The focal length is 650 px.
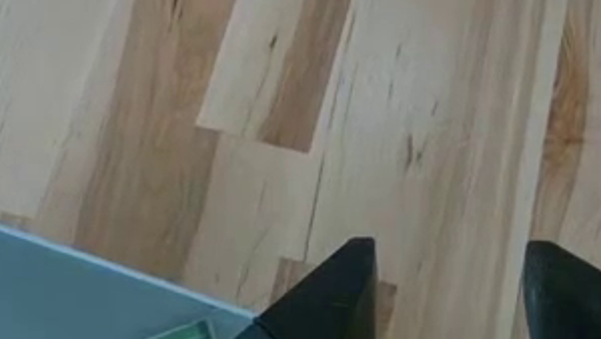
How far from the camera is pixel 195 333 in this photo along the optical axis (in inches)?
9.04

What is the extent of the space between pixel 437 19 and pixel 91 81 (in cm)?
13.7

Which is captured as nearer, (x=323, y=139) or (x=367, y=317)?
(x=367, y=317)

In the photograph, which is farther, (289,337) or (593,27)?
(593,27)

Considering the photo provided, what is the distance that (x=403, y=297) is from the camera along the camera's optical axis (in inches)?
9.22

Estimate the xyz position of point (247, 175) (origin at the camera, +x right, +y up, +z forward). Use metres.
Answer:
(-0.019, -0.002, 0.248)

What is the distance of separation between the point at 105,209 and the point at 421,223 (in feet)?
0.378

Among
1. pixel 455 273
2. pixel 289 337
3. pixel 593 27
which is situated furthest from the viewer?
pixel 593 27

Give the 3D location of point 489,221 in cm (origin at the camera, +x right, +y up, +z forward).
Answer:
(7.2, -2.0, 23.9)

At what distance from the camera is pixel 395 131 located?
24.9cm

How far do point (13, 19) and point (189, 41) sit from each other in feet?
0.222

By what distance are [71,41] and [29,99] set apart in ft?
0.089

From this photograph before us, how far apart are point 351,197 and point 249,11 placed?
0.086 m

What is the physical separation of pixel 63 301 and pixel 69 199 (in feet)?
0.120

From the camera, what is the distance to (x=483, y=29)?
0.258m

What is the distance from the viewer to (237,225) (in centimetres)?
24.4

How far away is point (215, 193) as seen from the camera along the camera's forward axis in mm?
247

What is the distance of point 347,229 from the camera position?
241 mm

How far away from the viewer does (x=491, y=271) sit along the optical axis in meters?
0.234

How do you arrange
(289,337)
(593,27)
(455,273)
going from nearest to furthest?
(289,337), (455,273), (593,27)

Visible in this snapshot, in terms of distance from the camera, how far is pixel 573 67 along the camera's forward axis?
252 mm

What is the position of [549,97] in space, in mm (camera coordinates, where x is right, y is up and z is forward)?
(100, 29, 249)
